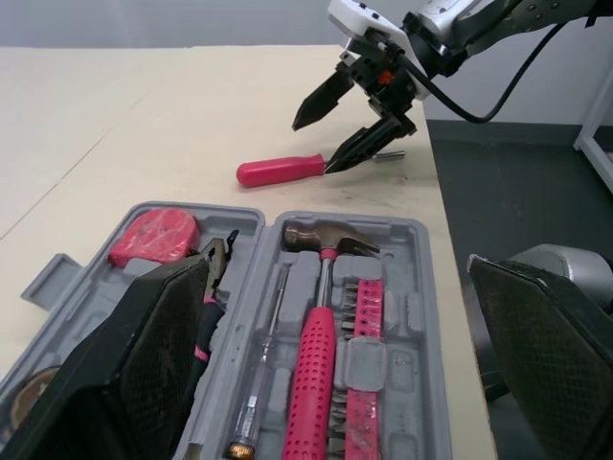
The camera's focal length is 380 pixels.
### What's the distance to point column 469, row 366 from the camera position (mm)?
The depth is 228 mm.

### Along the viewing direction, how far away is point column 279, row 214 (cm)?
Close to 33.6 cm.

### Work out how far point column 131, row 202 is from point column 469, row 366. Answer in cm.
31.6 cm or so.

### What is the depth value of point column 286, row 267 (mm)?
277 mm or so.

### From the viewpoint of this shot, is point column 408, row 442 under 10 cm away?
No.

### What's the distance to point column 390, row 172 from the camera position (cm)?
It's 37.7 cm away.

